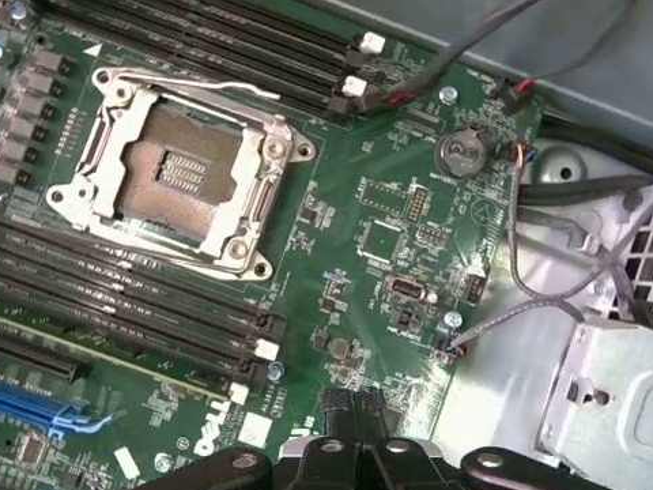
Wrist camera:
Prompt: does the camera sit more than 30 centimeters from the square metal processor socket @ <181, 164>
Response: Nope.

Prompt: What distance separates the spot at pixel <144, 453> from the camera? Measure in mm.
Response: Depth: 232 millimeters.

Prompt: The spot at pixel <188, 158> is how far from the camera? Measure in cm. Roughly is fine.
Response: Roughly 23 centimeters.

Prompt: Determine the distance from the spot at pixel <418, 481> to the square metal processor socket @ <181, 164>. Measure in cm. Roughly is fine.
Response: Roughly 18 centimeters in a straight line.

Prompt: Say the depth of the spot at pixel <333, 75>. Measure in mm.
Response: I'd estimate 238 millimeters.

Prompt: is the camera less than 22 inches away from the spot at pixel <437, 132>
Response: Yep.

